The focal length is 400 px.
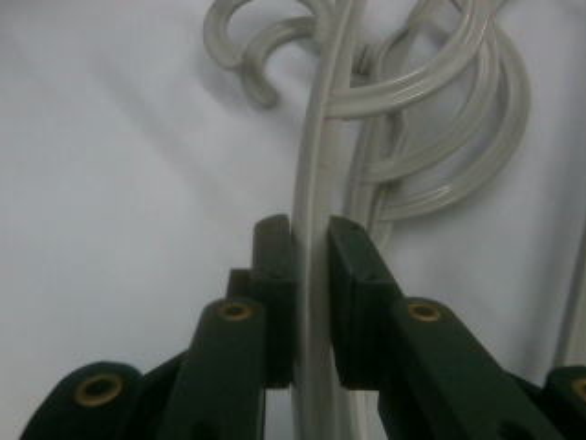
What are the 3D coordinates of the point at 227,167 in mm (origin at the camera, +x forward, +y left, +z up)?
(184, 30, 24)

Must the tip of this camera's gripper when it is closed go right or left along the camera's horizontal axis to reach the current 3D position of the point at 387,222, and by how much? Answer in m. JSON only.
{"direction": "right", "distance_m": 0.037}

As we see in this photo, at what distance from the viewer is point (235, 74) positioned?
203 mm

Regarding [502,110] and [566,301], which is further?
[502,110]

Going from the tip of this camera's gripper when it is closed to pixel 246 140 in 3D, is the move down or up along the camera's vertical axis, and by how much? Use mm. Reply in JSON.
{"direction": "up", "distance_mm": 44}

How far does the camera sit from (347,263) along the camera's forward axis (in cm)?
8.1

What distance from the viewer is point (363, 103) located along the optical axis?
0.387 feet

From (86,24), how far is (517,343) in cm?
26.2

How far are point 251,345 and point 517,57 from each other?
199mm

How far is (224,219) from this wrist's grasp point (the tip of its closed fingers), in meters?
0.070

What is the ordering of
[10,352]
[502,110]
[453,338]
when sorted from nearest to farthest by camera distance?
1. [453,338]
2. [10,352]
3. [502,110]

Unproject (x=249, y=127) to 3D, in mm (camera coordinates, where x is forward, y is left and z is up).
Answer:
(192, 21, 45)

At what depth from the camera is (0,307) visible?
0.525 feet

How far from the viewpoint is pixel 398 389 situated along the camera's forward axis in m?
0.067

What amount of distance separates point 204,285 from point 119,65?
5.10 inches

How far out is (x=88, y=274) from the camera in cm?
16.5

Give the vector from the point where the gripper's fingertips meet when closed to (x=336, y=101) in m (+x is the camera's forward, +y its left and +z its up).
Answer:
(0.004, -0.010, 0.041)

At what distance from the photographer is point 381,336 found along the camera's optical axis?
0.074m

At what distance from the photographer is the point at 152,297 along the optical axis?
16.2 centimetres

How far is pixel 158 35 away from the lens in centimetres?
21.3

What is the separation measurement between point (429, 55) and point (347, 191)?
0.090 metres

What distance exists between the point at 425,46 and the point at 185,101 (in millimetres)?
126

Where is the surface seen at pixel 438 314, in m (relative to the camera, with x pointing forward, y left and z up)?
(0.070, -0.025, -0.016)

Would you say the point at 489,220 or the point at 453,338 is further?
the point at 489,220

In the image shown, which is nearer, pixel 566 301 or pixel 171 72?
pixel 566 301

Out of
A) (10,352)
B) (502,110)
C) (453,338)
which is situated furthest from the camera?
(502,110)

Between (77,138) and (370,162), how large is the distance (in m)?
0.141
